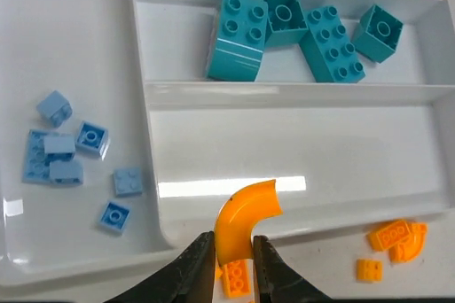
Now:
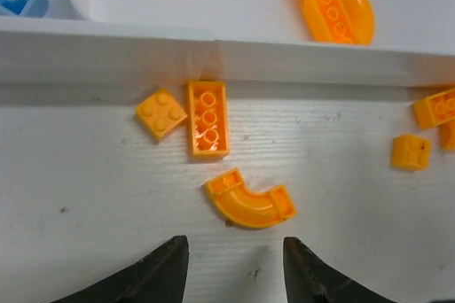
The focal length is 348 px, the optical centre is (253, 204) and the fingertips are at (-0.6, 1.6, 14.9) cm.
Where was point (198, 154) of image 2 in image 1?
[230, 294]
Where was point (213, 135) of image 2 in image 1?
[240, 284]
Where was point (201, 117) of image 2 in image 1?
[231, 272]
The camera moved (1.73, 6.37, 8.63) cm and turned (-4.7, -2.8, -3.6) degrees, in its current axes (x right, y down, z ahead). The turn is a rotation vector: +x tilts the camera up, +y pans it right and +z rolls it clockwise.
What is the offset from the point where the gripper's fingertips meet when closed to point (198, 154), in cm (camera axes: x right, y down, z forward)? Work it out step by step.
In image 1: (230, 294)
Lens distortion: small
With the camera's turn undone = (230, 294) rotated by (4.7, 2.8, 3.6) degrees = (243, 263)
Shift in y = 263 − 154 = 109 px
Pixels from centre = 263 − 204 = 59 px
Depth = (focal length × move down − pixels from centre × move ahead) ÷ shift = (348 × 6.37 − 59 × 8.63) ÷ 109 = (2216.76 − 509.17) ÷ 109 = 1707.59 ÷ 109 = 15.7 cm
Right of the camera = (x − centre x) × depth ÷ focal length = (198 − 253) × 15.7 ÷ 348 = -2.5 cm
Down from the camera = (y − centre y) × depth ÷ focal length = (154 − 204) × 15.7 ÷ 348 = -2.3 cm
Offset = (right, down, depth) − fingertips = (-2.5, -2.3, 15.7) − (-0.6, 1.6, 14.9) = (-1.9, -3.9, 0.8) cm
Between the fingers? no
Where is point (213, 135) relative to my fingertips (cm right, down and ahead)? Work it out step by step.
In image 1: (240, 284)
Lens distortion: small
With the camera's turn undone = (240, 284) rotated by (4.7, 2.8, 3.6) degrees = (253, 254)
Shift in y = 254 − 135 = 119 px
Pixels from centre = 254 − 204 = 50 px
Depth = (focal length × move down − pixels from centre × move ahead) ÷ shift = (348 × 6.37 − 50 × 8.63) ÷ 119 = (2216.76 − 431.5) ÷ 119 = 1785.26 ÷ 119 = 15.0 cm
Right of the camera = (x − centre x) × depth ÷ focal length = (213 − 253) × 15.0 ÷ 348 = -1.7 cm
Down from the camera = (y − centre y) × depth ÷ focal length = (135 − 204) × 15.0 ÷ 348 = -3.0 cm
Offset = (right, down, depth) − fingertips = (-1.7, -3.0, 15.0) − (-0.6, 1.6, 14.9) = (-1.1, -4.6, 0.1) cm
Between the fingers? no
